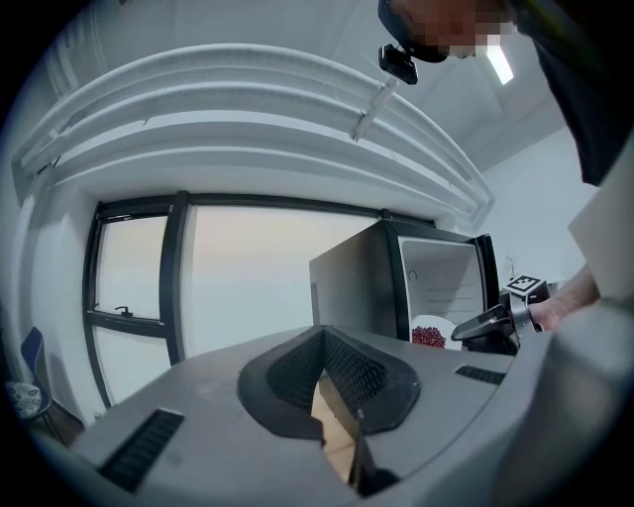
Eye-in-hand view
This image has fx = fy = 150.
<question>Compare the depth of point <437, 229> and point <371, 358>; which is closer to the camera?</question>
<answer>point <371, 358></answer>
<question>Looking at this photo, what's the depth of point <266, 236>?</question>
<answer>98.3 centimeters</answer>
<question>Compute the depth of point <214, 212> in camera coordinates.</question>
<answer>89.3 centimeters</answer>
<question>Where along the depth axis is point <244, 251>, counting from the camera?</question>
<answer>91.2 centimeters</answer>
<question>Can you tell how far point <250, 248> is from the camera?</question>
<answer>92.9 centimeters</answer>
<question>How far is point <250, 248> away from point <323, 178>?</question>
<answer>65.1 centimeters</answer>
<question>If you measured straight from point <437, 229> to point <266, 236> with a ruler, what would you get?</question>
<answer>94.9 centimeters</answer>
